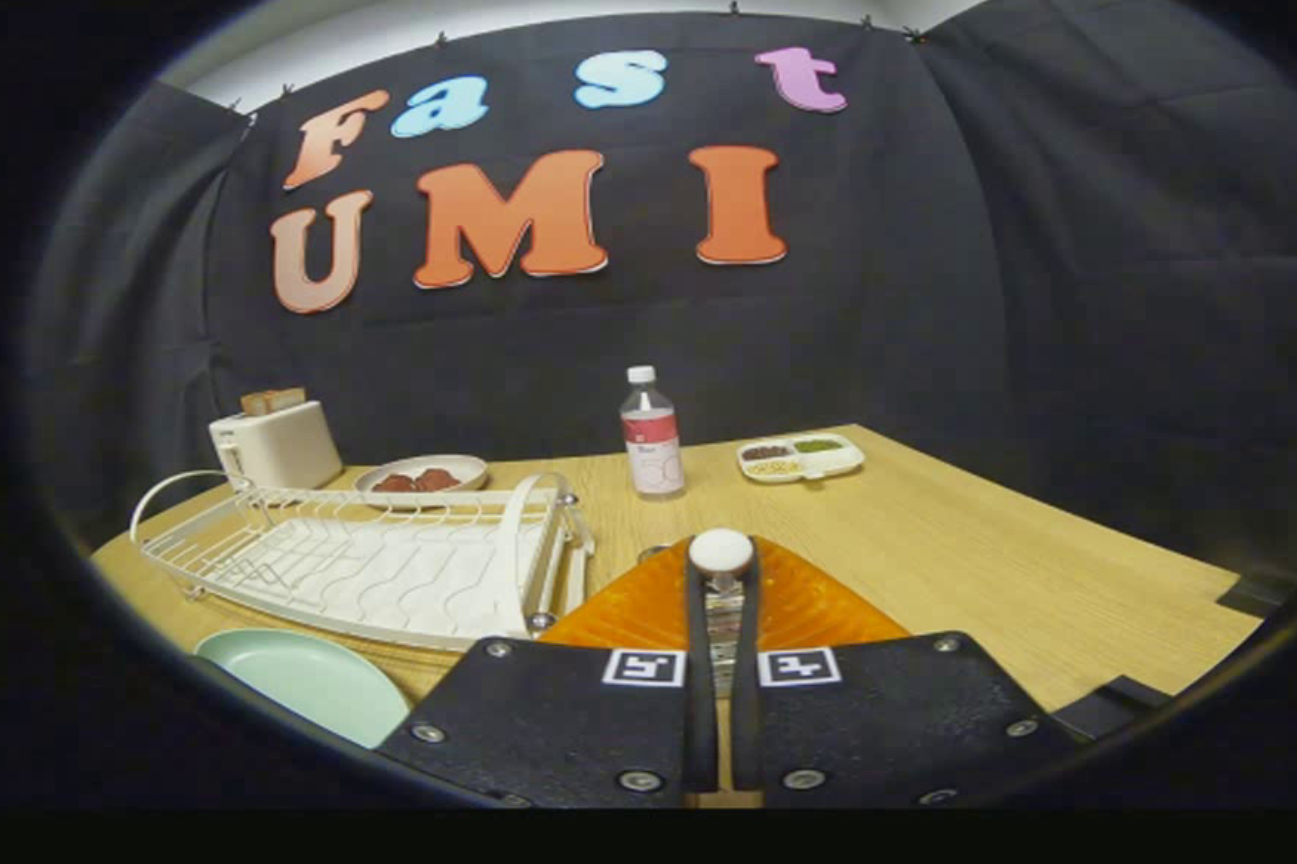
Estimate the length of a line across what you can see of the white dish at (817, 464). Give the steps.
Actual size ≈ 15.7 cm
Edges: (739, 463), (860, 452)
Size in pixels = √((860 - 739)² + (463 - 452)²) = 121 px
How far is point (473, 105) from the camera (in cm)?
70.6
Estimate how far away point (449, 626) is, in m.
0.253
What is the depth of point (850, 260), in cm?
79.5
